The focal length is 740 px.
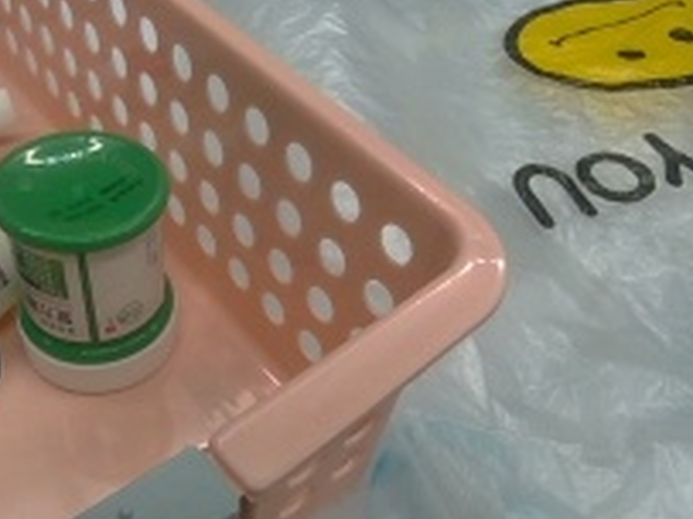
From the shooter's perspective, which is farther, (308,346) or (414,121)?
(414,121)

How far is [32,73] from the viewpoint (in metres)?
0.253

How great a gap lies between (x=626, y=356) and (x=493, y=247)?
11.9cm

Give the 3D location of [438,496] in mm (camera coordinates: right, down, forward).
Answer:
(23, 60, 187)

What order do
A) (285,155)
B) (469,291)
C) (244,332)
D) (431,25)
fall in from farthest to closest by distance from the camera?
(431,25) > (244,332) > (285,155) > (469,291)

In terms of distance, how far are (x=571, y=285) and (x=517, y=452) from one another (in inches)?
2.76

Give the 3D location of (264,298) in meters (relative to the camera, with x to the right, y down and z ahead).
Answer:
(-0.021, 0.010, 0.193)

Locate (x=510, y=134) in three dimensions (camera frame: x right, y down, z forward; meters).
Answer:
(0.065, -0.049, 0.299)

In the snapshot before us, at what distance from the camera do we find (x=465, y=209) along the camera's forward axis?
137 mm

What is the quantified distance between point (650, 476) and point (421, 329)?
12.0cm

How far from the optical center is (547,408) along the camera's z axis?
211mm

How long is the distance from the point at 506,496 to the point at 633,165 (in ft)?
0.526

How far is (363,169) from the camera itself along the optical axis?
14.7 cm

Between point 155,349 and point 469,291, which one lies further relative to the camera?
point 155,349

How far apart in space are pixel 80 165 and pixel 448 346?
0.101 meters

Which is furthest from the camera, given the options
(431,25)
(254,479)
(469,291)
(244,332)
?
(431,25)

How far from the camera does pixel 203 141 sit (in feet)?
0.609

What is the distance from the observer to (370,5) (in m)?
0.350

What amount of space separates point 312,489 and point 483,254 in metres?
0.067

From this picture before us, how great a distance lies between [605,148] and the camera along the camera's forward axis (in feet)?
0.983

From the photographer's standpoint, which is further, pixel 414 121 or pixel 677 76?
pixel 677 76

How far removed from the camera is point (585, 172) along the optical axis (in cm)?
28.8

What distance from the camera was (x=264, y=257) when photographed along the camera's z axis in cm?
18.5
